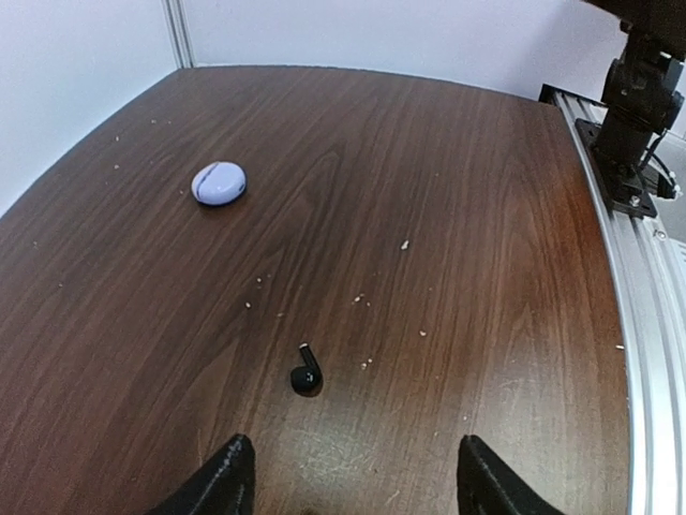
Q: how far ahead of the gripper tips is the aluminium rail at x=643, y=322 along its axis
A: 12.3 centimeters
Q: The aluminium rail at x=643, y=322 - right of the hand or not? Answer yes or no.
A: yes
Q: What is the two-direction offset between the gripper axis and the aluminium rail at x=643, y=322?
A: right 23.0 centimeters, down 4.4 centimeters
